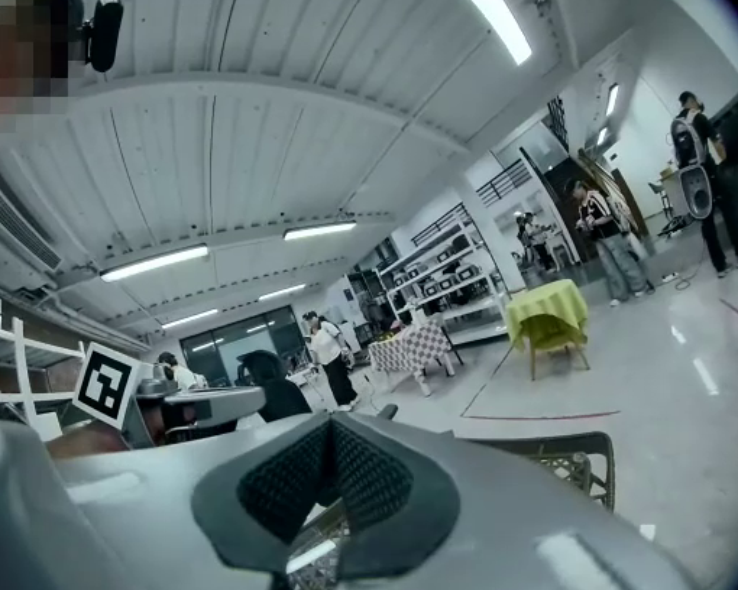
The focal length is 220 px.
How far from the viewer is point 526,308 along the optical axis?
1533 mm

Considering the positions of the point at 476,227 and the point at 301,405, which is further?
the point at 476,227

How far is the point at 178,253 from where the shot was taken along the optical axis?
1731 mm

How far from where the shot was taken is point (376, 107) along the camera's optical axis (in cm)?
165.3

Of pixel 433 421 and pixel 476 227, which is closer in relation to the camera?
pixel 433 421

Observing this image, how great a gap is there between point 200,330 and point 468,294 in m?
6.15

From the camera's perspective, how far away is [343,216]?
11.891 feet

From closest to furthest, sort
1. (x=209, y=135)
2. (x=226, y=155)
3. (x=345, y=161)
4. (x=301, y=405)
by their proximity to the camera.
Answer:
(x=301, y=405) < (x=209, y=135) < (x=226, y=155) < (x=345, y=161)

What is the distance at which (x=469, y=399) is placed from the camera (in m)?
1.94

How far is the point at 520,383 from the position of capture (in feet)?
5.79

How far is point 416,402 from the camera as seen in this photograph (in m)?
2.37

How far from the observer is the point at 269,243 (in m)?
3.30

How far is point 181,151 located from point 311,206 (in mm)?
1877

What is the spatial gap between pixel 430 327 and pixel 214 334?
4678 millimetres

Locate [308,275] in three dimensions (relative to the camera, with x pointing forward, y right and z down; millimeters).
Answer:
(4890, -1379, -461)

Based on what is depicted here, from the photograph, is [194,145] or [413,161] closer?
[194,145]

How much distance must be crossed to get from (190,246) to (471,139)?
4.08 metres

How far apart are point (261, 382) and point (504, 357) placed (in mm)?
2722

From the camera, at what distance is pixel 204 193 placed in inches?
67.35

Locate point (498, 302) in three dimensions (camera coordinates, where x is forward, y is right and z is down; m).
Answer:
(2.869, 1.797, 0.096)

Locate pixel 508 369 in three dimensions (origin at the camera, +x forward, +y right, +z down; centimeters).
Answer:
(214.0, 153.2, 78.0)

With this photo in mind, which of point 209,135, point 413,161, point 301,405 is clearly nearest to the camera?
point 301,405

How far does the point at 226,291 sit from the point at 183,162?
3.08m
